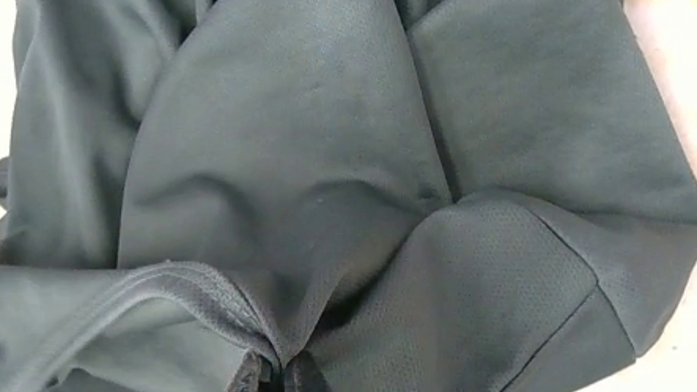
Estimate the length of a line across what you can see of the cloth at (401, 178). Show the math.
Actual span: about 25.5 cm
Edges: (7, 178), (693, 178)
Apparent span = 693 - 7 = 686 px
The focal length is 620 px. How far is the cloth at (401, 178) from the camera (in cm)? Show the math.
Distance = focal length * actual span / apparent span = 620 * 25.5 / 686 = 23.0 cm
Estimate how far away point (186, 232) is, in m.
0.221
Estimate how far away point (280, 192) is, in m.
0.219
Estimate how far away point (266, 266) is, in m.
0.200
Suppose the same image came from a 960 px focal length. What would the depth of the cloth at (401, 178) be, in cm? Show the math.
Distance = focal length * actual span / apparent span = 960 * 25.5 / 686 = 35.7 cm
